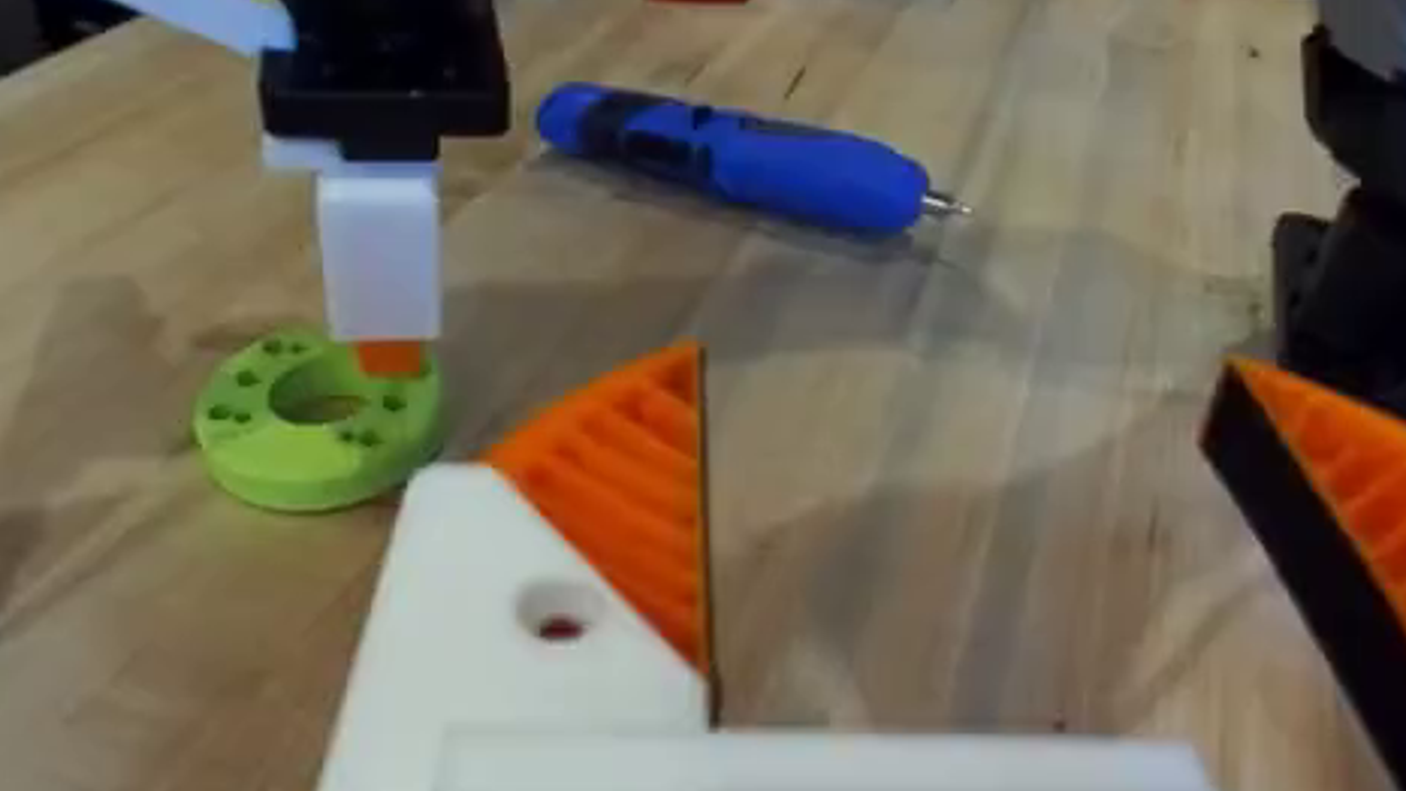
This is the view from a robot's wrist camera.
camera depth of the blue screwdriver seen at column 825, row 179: 51.8cm.
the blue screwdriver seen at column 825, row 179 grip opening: 4.2cm.
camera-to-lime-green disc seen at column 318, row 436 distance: 38.3cm.
